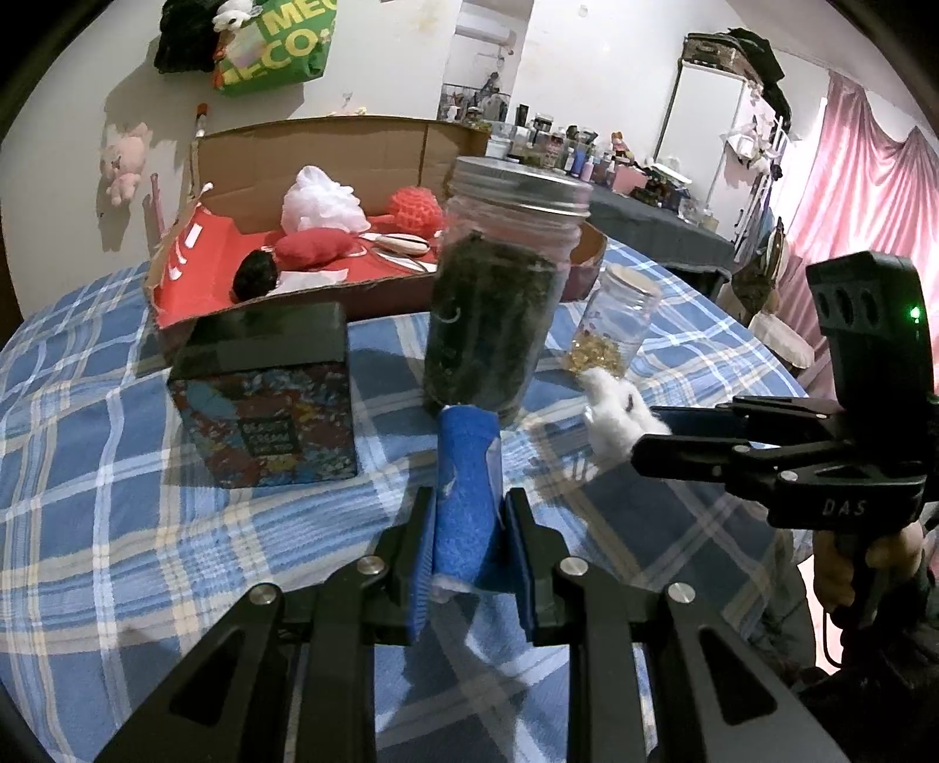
Q1. From the camera's view, to reach the red sponge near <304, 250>, which way must the blue roll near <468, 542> travel horizontally?
A1. left

Q2. In terms of distance from the camera, is the blue roll closer or farther than the red sponge?
A2. closer

Q3. For the blue roll near <468, 542> to reach the location of the cardboard box near <373, 155>, what distances along the camera's left/right, up/down and forward/back are needed? Measure in mm.
A3. left by 118 millimeters, then up by 348 millimeters, then forward by 246 millimeters

